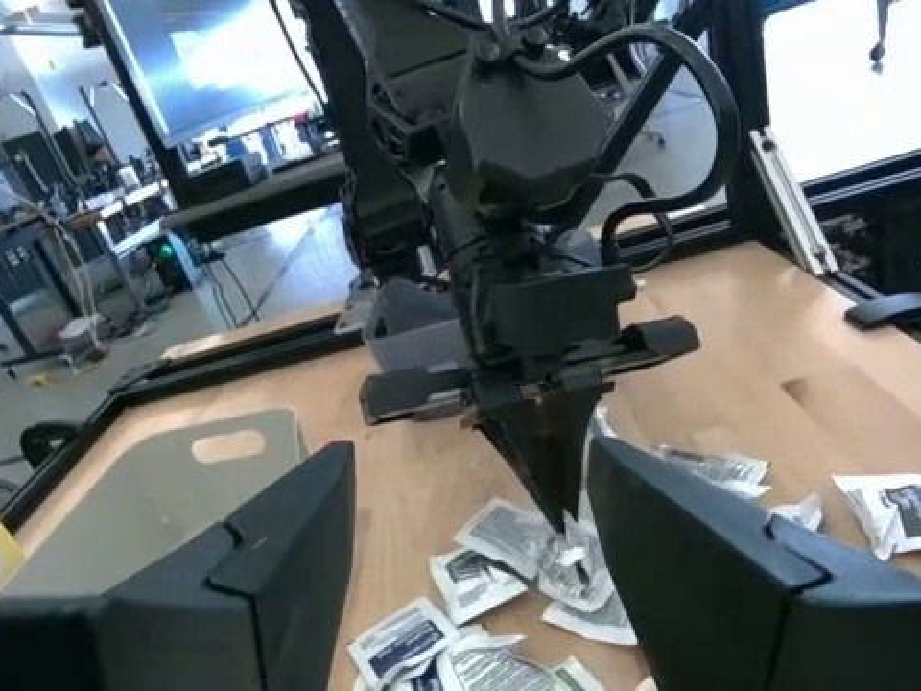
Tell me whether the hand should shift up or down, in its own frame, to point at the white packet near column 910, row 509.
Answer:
down
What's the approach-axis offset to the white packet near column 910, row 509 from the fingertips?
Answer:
14.5 cm
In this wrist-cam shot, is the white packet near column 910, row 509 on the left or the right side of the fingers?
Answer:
right
